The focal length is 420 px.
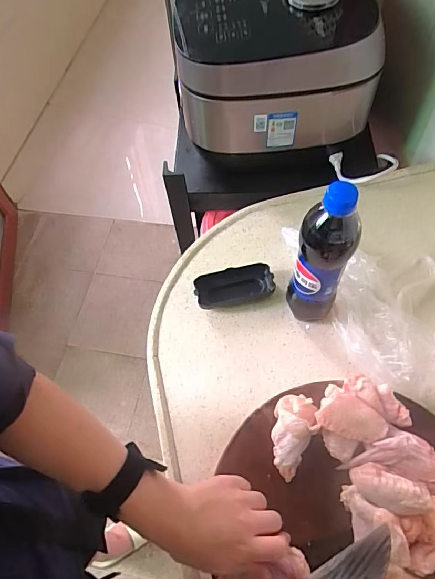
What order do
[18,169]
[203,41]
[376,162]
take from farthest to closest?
1. [18,169]
2. [376,162]
3. [203,41]

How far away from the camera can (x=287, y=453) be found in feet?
1.47

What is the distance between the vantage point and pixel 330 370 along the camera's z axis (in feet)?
1.80

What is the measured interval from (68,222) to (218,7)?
1.23 metres

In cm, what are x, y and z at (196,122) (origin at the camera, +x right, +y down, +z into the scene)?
(-3.6, -27.9, 70.2)

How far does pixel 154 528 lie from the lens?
375 millimetres

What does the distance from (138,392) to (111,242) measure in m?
0.63

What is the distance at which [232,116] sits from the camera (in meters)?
0.66

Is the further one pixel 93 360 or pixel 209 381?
pixel 93 360

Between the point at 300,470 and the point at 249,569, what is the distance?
0.369ft

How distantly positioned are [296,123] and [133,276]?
1037 millimetres

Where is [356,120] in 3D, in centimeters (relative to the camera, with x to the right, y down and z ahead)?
(23.9, -29.1, 72.6)

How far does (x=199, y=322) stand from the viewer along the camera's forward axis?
0.59 m

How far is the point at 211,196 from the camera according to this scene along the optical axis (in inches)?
31.34

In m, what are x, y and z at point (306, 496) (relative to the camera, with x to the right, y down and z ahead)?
(0.095, 0.222, 0.447)

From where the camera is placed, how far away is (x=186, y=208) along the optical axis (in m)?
0.81

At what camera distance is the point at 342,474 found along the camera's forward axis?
17.73 inches

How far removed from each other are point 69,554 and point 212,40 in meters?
0.69

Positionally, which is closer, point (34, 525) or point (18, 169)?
point (34, 525)

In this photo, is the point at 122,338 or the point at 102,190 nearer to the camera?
the point at 122,338

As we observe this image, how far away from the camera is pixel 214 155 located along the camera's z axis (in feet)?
2.44

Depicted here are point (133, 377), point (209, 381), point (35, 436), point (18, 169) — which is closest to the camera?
point (35, 436)

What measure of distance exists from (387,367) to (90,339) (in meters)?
1.17
